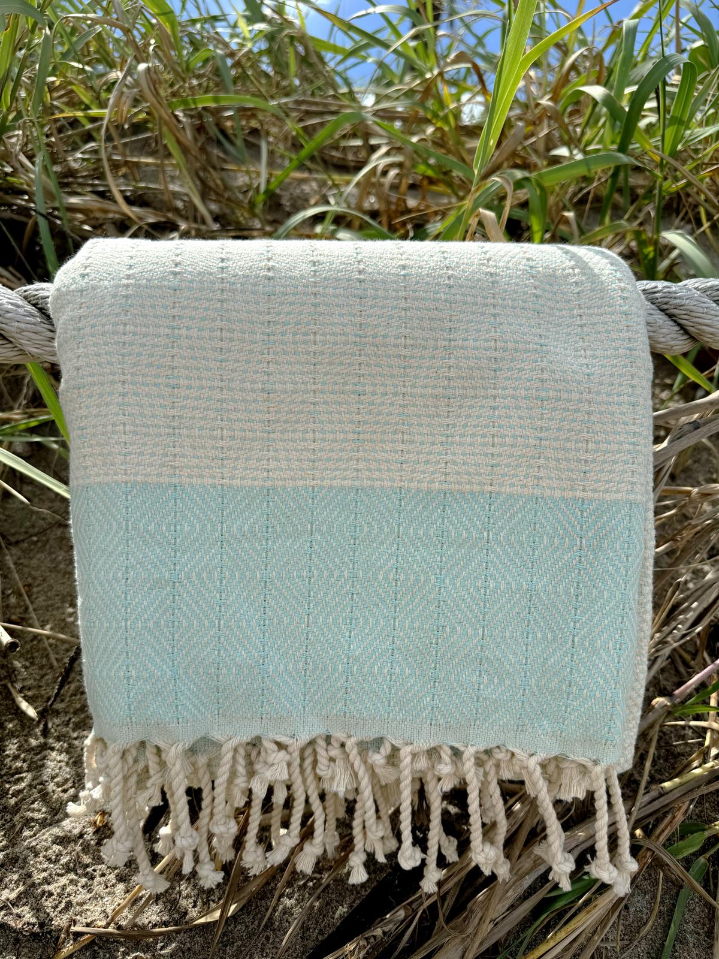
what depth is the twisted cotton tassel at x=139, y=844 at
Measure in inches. 22.8 in.
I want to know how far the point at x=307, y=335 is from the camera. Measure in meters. The point at x=307, y=335 sits about 0.552 m away.
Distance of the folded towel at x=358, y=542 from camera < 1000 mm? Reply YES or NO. YES
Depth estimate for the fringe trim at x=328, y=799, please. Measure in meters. Approximately 0.613 m.
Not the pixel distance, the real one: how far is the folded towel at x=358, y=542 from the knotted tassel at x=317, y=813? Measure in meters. Around 0.165 m, point to point.
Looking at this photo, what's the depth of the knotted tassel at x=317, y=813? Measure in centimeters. The depth is 57.6 cm.
